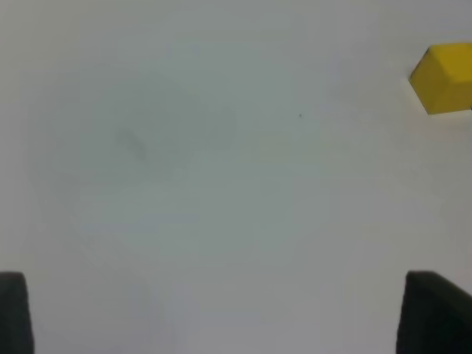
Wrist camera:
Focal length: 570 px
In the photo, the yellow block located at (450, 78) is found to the right of the gripper.
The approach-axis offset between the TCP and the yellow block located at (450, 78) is 12.5 in.
